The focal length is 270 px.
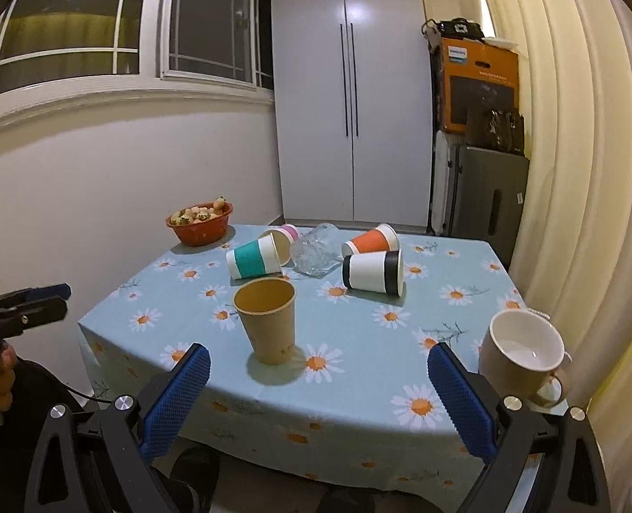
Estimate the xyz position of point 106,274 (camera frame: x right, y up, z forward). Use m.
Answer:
(-0.666, -0.045, 0.673)

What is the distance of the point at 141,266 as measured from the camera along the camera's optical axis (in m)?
0.82

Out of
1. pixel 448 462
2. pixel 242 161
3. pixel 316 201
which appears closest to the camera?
pixel 448 462

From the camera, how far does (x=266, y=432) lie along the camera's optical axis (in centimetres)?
28.8

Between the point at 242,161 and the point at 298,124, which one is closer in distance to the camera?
the point at 242,161

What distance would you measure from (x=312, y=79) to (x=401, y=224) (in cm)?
114.0

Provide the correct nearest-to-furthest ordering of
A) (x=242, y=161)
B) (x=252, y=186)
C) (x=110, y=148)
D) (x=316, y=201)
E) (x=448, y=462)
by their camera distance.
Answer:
(x=448, y=462), (x=110, y=148), (x=242, y=161), (x=252, y=186), (x=316, y=201)

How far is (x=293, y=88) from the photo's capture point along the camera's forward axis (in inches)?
60.61

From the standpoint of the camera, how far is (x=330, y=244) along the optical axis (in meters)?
0.50

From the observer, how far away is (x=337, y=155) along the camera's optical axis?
1676 mm

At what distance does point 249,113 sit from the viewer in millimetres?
1399

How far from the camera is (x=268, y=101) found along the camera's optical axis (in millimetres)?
1568

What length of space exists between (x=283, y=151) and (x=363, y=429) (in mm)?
1788

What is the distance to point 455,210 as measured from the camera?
1200mm

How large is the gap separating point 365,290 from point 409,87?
150.8 centimetres

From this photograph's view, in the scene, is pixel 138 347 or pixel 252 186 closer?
pixel 138 347

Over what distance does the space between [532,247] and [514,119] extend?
61.3cm

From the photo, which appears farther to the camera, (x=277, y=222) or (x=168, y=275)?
(x=277, y=222)

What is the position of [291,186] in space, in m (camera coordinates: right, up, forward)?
(-0.173, 0.491, 1.860)

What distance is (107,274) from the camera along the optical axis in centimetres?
67.7

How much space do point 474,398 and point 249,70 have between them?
180.6cm

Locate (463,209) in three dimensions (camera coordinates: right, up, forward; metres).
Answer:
(0.689, 0.231, 1.135)

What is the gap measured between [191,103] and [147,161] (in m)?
0.36
